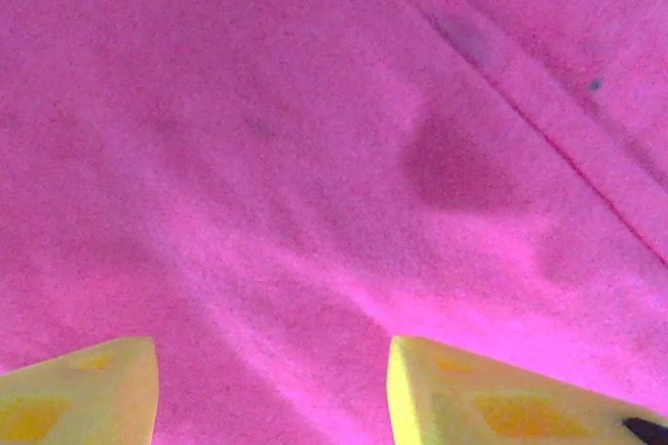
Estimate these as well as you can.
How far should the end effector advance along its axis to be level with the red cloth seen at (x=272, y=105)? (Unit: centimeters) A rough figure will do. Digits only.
3
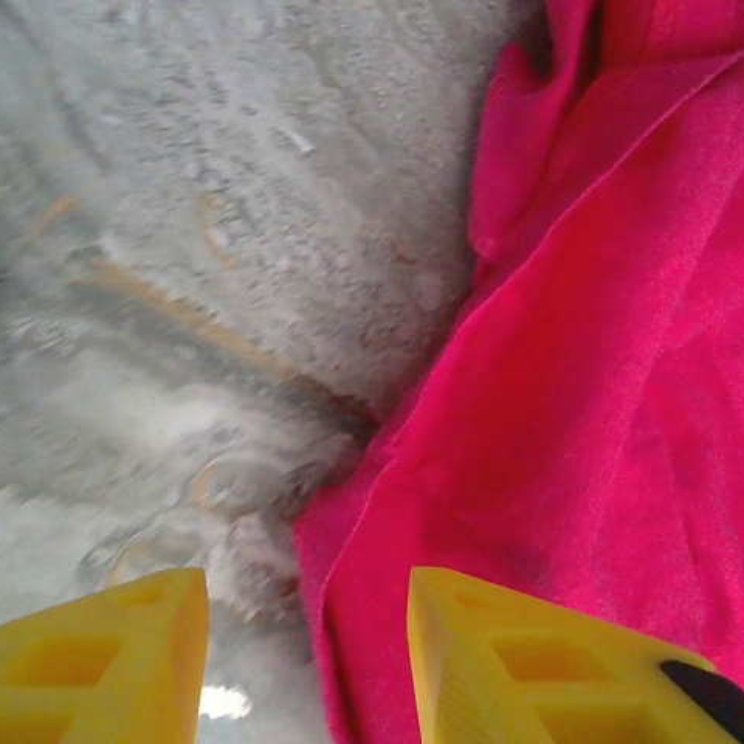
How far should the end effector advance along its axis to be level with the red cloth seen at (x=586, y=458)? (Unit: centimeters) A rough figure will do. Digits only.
5
